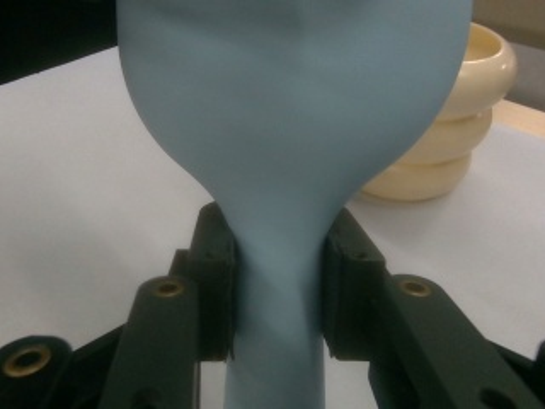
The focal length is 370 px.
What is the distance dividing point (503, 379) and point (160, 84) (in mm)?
67

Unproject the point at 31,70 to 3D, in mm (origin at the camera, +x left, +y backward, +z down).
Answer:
(286, -412, -159)

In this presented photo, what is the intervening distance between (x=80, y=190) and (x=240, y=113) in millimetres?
249

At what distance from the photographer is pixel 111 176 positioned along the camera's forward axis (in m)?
0.280

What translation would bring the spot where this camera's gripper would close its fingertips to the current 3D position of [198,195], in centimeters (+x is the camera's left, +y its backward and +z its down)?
(5.3, -15.8, -1.3)

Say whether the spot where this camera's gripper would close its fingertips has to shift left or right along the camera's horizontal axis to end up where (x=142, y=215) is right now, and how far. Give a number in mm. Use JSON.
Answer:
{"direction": "left", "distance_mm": 90}

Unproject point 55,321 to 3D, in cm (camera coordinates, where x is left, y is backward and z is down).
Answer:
(12.0, -19.4, 6.5)

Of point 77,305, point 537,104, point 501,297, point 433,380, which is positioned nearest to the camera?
point 433,380

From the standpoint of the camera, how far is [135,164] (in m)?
0.291

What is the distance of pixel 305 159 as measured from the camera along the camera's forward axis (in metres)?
0.065

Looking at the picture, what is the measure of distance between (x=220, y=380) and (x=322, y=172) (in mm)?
149

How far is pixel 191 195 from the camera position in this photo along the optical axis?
0.270 m

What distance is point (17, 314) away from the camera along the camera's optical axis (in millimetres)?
195

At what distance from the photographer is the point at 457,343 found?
0.059 metres

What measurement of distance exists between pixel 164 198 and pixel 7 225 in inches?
4.27

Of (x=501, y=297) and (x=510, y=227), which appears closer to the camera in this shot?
(x=501, y=297)

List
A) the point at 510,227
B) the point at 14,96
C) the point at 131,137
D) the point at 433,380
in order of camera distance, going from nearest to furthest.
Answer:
1. the point at 433,380
2. the point at 510,227
3. the point at 131,137
4. the point at 14,96

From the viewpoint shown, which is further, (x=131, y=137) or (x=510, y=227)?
(x=131, y=137)

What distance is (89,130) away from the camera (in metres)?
0.321

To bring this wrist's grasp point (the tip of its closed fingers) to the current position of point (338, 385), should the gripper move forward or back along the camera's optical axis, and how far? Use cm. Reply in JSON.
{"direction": "forward", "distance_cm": 6.9}

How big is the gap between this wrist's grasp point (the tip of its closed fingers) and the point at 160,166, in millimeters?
203

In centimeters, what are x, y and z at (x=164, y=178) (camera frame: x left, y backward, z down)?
(8.5, -28.2, -2.1)

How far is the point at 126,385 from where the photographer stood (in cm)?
4.6

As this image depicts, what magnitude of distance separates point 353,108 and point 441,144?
0.195m

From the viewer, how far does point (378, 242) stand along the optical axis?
246 mm

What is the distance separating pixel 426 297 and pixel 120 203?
0.772 feet

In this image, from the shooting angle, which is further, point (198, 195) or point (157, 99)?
point (198, 195)
